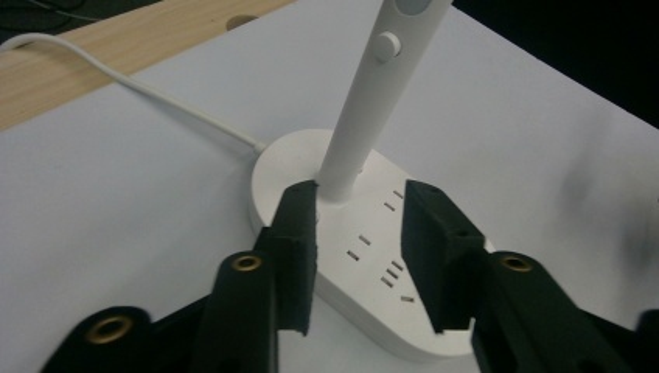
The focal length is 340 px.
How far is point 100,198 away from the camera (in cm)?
21.1

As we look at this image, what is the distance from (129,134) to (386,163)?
0.607ft

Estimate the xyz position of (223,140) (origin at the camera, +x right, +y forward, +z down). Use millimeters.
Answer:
(-80, 256, -34)

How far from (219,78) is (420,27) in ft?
0.71

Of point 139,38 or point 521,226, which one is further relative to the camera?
point 139,38

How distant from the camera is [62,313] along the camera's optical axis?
0.571 ft

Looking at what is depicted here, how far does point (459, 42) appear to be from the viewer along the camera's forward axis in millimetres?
417

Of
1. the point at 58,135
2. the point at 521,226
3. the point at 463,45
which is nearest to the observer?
the point at 58,135

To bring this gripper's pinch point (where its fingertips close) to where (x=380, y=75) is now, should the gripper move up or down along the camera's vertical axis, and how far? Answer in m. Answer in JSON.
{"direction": "up", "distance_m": 0.050}

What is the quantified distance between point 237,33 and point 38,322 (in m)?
0.28

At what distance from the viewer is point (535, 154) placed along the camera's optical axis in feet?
1.10

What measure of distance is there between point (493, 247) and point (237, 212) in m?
0.19

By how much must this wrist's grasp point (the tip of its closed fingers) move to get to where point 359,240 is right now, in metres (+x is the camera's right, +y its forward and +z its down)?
(0.008, 0.090, 0.026)

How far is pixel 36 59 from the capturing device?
0.929 feet

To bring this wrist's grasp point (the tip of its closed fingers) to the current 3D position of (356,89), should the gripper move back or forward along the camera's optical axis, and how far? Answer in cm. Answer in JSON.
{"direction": "forward", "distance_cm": 3.2}

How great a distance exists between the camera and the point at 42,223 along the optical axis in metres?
0.20

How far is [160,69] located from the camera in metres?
0.28

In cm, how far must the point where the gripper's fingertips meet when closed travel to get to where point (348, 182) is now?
8.5

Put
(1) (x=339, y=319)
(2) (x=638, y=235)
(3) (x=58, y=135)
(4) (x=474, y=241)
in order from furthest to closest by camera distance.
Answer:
(2) (x=638, y=235), (3) (x=58, y=135), (1) (x=339, y=319), (4) (x=474, y=241)

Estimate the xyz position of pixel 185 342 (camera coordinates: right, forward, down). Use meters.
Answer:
(-0.026, 0.062, 0.029)

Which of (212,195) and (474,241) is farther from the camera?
(212,195)

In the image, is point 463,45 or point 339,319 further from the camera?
point 463,45

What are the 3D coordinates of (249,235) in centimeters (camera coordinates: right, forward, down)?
(-5.1, 22.0, 3.2)

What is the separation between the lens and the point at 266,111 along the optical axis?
28.2cm

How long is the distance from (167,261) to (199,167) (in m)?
0.07

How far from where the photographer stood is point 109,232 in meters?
0.20

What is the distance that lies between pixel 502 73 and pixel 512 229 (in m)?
0.22
